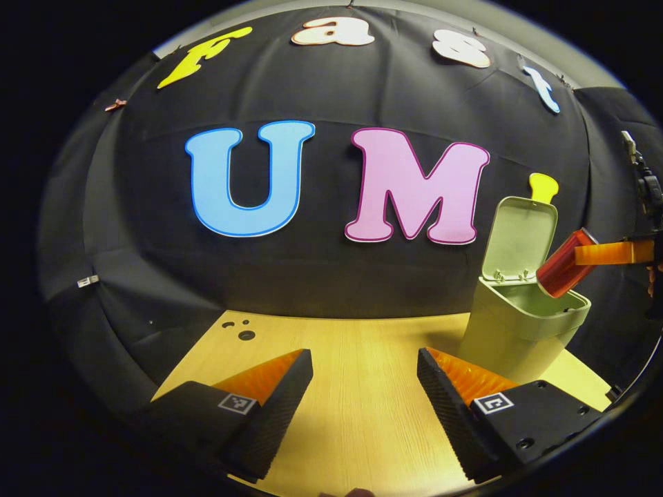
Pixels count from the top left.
- Estimate the distance that separates the spot at (362, 324) and the spot at (323, 373). Measure in cm. Just the number.
= 24.0
- Is the spot at (268, 281) nearer to the point the photo was taken from than the spot at (329, 148)? (yes/no)
= No
- The spot at (385, 176) is how far from the spot at (268, 281) in cm? Just the number.
= 42.4
